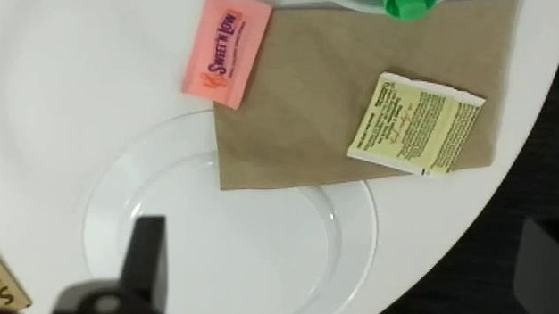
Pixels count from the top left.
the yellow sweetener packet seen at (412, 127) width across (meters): 0.063
